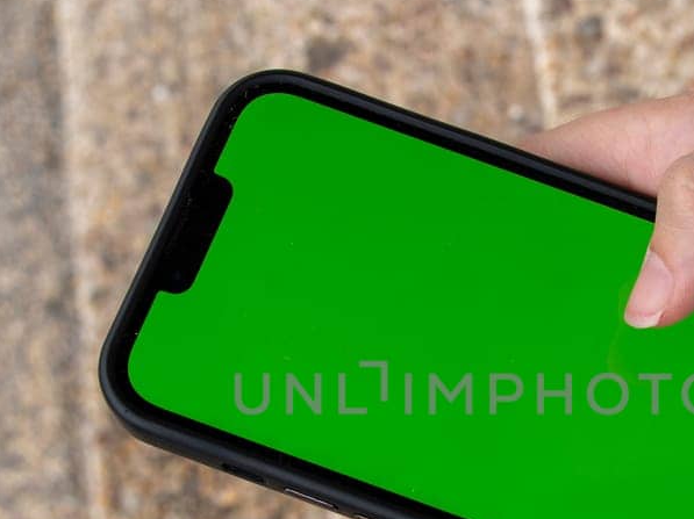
Give the depth of the phone notch relative to the camera. (in cm) Roughly is fine.

Its depth is about 30 centimeters.

how far away is the surface at x=443, y=368 from the camera in this shot
(in cm) Roughly is fine.

Its depth is about 31 centimeters.

Tell me the distance from the viewpoint to the smartphone. (in cm) Roughly is fine.

It's 31 centimeters away.

For this image, determine the depth of the surface at x=214, y=274. (in cm) Roughly is fine.

Depth: 30 centimeters.

From this vantage point, how far off is the surface at x=578, y=200, in cm? Roughly is fine.

31 centimeters, roughly.

